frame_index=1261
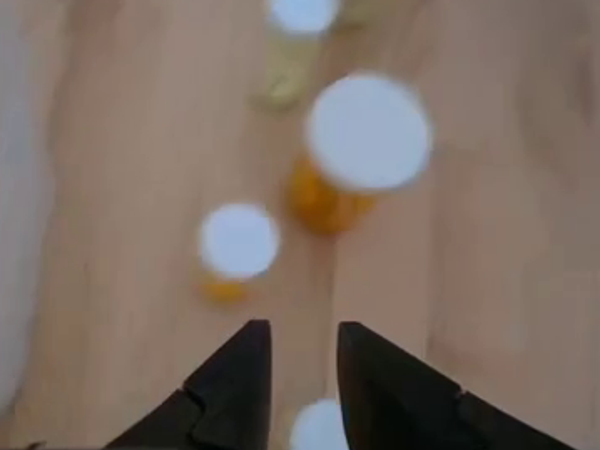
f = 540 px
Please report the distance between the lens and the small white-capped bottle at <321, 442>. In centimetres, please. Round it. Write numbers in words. twenty-two centimetres
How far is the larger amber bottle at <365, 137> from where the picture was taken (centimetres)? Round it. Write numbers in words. twenty centimetres
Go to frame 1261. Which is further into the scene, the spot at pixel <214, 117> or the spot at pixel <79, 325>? the spot at pixel <214, 117>
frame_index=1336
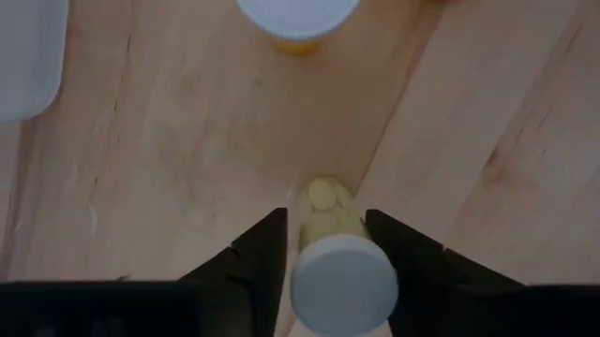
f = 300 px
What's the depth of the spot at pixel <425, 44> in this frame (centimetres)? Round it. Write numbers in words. twelve centimetres
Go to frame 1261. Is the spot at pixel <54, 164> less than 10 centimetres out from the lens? no
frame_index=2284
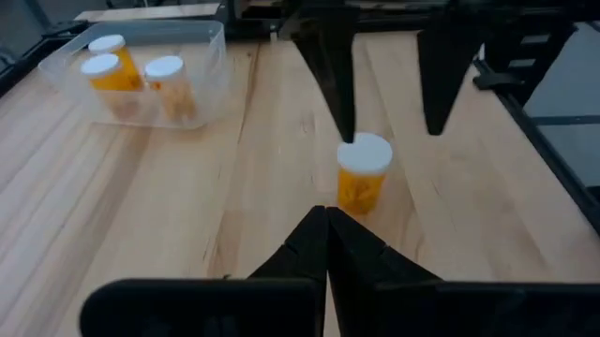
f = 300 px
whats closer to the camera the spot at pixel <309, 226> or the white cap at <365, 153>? the spot at pixel <309, 226>
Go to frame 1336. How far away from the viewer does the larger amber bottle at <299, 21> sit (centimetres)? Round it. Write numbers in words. six centimetres
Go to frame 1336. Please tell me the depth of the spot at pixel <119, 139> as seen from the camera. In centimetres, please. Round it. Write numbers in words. thirteen centimetres
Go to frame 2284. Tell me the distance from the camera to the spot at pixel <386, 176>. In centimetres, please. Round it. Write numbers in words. thirty-three centimetres
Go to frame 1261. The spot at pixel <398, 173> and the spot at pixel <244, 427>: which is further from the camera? the spot at pixel <398, 173>
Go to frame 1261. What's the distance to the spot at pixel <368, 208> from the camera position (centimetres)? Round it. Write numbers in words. twenty-five centimetres
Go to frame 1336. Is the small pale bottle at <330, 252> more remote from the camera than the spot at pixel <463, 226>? no
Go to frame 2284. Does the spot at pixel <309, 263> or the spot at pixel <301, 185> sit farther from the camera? the spot at pixel <301, 185>
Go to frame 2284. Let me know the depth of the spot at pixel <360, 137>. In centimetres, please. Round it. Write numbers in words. twenty-six centimetres
